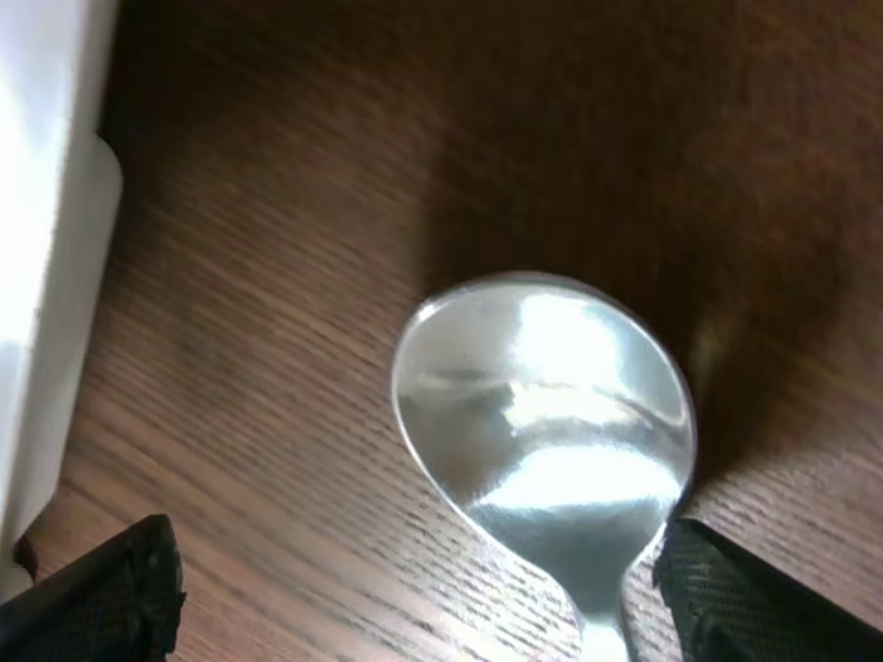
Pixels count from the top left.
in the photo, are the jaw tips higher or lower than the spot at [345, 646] Higher.
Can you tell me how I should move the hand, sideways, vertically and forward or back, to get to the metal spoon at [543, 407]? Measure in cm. Right: 2.0 cm, up: 2.1 cm and forward: 0.8 cm.
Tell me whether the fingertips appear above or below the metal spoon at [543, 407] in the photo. Below.
